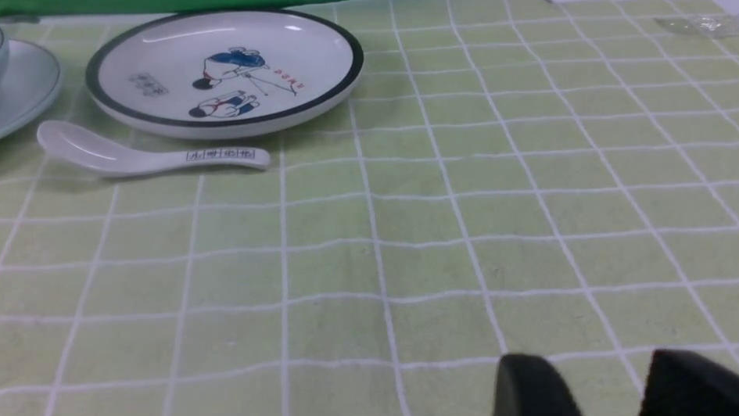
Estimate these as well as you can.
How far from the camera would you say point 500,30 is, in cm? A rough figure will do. 56 cm
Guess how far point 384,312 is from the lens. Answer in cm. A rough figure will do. 32 cm
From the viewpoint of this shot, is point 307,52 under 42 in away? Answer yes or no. Yes
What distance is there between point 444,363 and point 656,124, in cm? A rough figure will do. 24 cm
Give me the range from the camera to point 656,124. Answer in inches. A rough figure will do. 18 in
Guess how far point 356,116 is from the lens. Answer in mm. 458 mm
